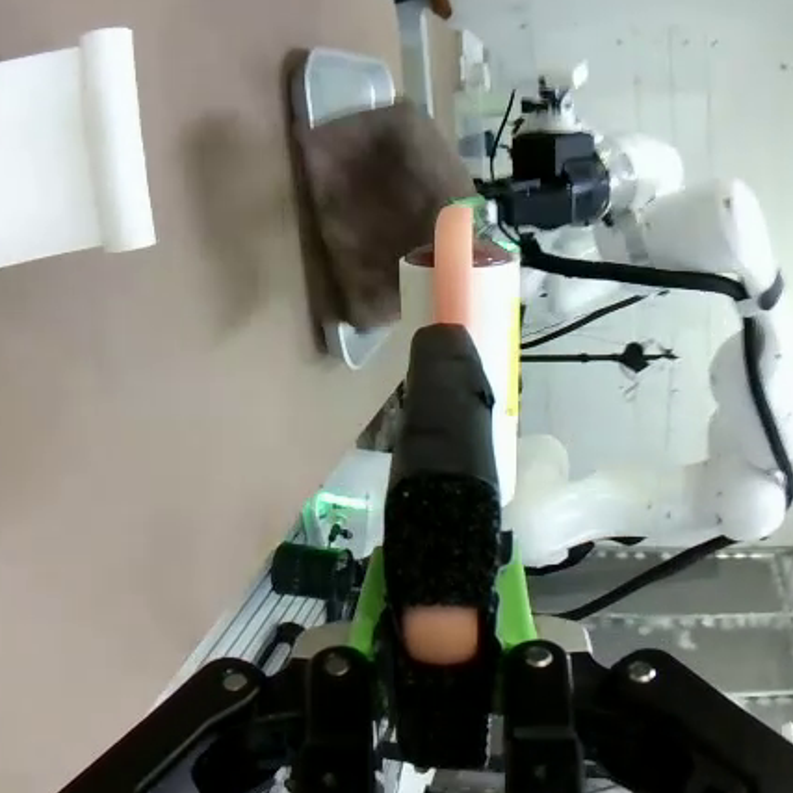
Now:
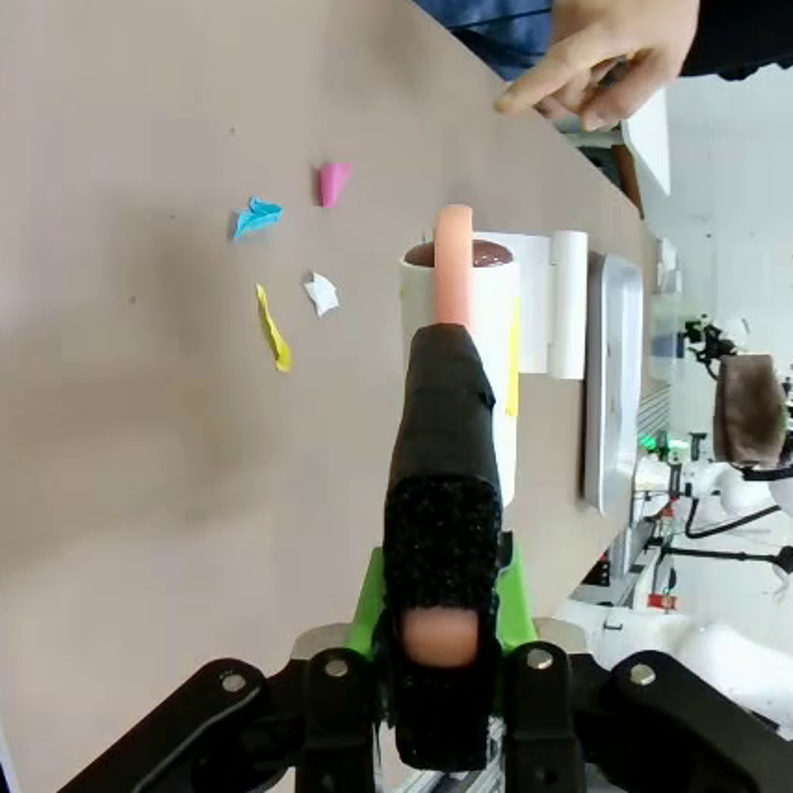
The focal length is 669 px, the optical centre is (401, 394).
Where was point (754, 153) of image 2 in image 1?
out of view
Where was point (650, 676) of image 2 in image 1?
on the gripper
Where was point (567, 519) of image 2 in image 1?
[303, 381]
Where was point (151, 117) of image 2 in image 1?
out of view
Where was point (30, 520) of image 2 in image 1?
out of view
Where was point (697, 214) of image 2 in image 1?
[510, 6]
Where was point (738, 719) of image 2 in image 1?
on the gripper
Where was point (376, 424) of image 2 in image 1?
out of view
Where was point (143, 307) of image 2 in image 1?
out of view
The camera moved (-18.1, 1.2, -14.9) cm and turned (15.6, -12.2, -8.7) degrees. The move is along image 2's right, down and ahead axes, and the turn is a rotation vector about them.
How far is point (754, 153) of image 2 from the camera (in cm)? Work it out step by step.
In image 1: out of view, so can't triangulate
Estimated depth ≈ 354.7 cm
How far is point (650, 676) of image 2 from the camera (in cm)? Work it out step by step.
In image 1: it moves with the camera, so can't triangulate
Estimated depth ≈ 9.4 cm
